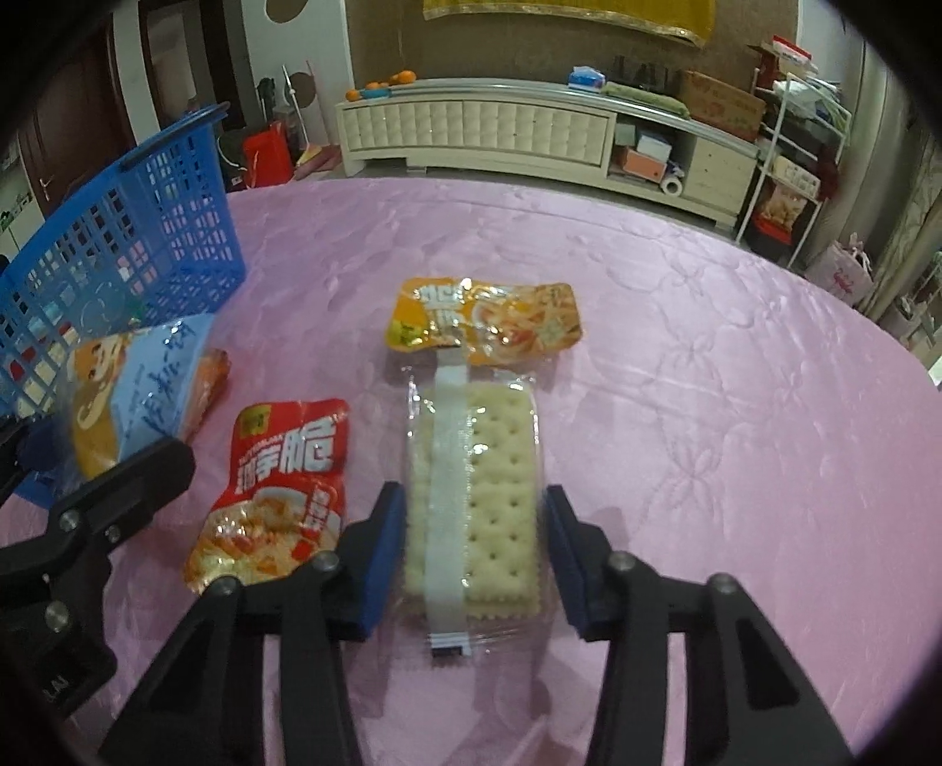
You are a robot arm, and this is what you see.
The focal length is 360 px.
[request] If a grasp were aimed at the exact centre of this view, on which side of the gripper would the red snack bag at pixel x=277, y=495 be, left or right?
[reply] left
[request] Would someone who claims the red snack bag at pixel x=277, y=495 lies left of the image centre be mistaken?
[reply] no
